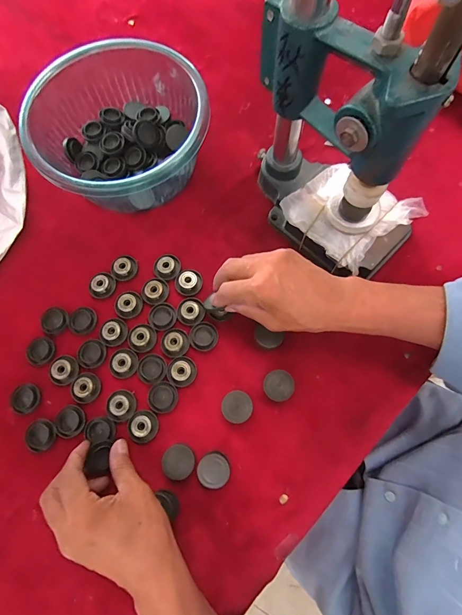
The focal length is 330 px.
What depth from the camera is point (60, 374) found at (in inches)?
14.62

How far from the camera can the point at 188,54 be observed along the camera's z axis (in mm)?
504

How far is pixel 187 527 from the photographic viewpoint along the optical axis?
0.332 m

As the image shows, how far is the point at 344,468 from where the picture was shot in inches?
13.73

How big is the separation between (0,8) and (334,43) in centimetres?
64.9

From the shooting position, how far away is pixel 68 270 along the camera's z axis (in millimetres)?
423

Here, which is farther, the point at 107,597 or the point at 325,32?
the point at 107,597

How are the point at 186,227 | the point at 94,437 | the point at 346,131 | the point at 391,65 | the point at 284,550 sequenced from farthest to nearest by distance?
1. the point at 186,227
2. the point at 94,437
3. the point at 284,550
4. the point at 346,131
5. the point at 391,65

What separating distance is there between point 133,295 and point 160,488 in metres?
0.214

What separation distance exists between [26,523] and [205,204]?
415 millimetres

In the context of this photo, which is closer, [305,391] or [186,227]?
[305,391]

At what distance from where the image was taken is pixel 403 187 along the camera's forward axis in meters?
0.437

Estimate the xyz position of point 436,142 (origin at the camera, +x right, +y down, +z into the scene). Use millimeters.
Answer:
(279, -225, 451)

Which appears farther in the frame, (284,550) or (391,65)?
(284,550)

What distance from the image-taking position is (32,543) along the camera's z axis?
0.334m

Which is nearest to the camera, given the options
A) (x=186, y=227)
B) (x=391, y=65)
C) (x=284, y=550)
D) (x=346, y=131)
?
(x=391, y=65)

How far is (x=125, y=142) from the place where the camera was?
0.444 m

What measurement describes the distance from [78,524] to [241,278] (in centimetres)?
25.3

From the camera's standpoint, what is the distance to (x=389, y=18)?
0.694ft

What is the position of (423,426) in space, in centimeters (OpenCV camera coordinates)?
(25.3, 15.7, 43.6)

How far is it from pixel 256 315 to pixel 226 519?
0.683 feet

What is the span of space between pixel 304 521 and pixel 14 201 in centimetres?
50.0

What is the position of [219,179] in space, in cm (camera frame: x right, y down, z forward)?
(-1.6, -17.6, 45.8)
